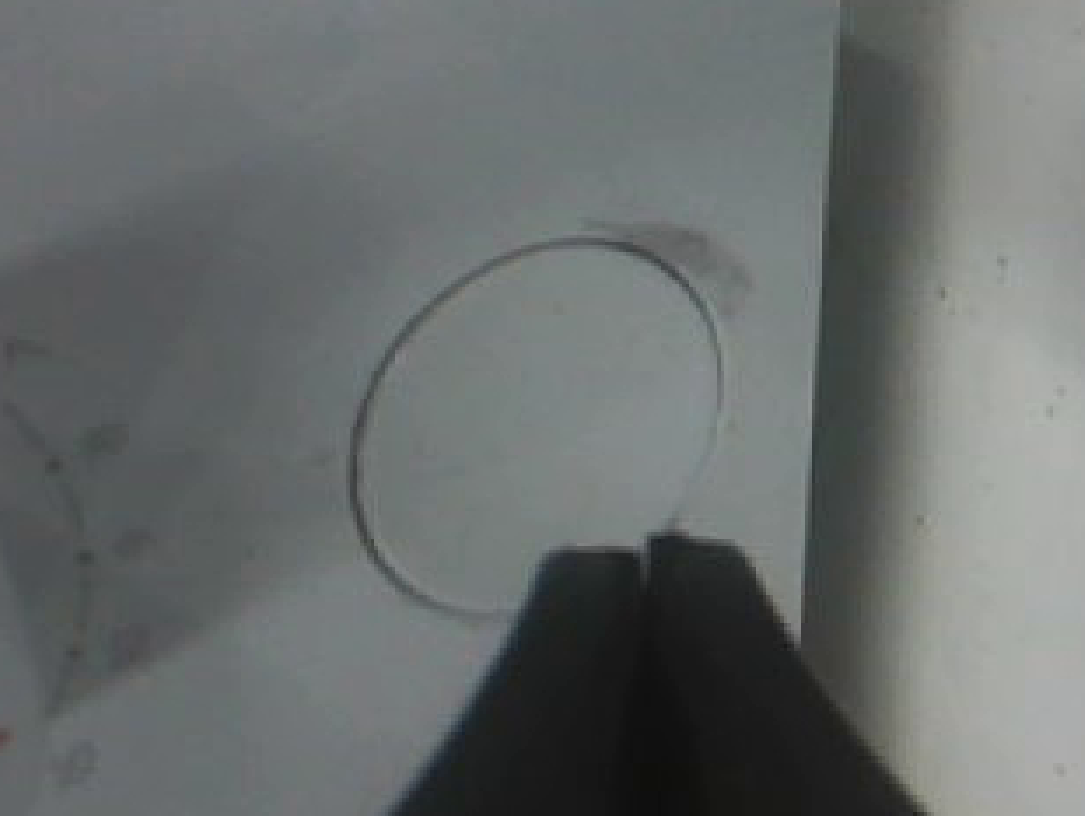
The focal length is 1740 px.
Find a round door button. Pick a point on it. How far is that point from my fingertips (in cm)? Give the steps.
Where the fingertips would meet: at (635, 671), depth ≈ 12.0 cm
Round door button: at (537, 425), depth ≈ 15.3 cm
Forward = object depth - fingertip depth = 15.3 - 12.0 = 3.3 cm
Right of the fingertips ≈ -0.9 cm
Down from the fingertips ≈ -1.3 cm
Straight-line distance = √(forward² + right² + down²) = √(3.3² + (-0.9)² + (-1.3)²) = 3.7 cm
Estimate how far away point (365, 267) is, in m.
0.14
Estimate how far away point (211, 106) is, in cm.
13.0
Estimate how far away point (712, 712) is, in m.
0.09
